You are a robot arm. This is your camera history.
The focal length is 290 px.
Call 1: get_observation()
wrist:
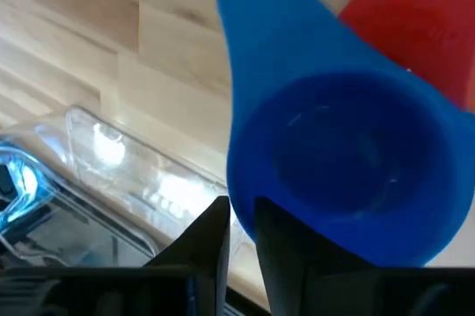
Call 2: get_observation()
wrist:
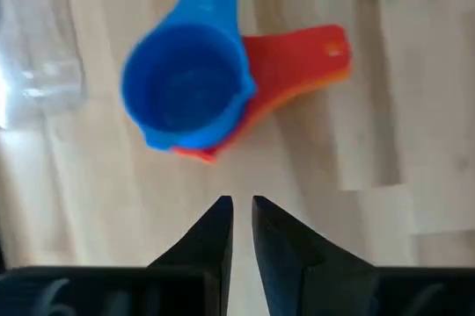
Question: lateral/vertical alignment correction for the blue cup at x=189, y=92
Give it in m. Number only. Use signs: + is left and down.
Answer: [+0.030, -0.033]

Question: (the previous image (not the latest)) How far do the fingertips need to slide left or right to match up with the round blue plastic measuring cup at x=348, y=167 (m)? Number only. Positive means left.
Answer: -0.050

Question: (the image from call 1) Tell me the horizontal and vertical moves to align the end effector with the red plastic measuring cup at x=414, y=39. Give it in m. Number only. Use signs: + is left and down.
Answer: [-0.081, -0.063]

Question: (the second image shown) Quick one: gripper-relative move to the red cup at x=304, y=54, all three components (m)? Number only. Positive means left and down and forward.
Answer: [-0.042, -0.057, +0.088]

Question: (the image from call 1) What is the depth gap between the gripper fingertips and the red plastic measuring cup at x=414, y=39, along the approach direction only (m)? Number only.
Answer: 0.046

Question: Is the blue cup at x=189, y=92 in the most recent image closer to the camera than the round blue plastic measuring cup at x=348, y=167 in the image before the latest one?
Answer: no

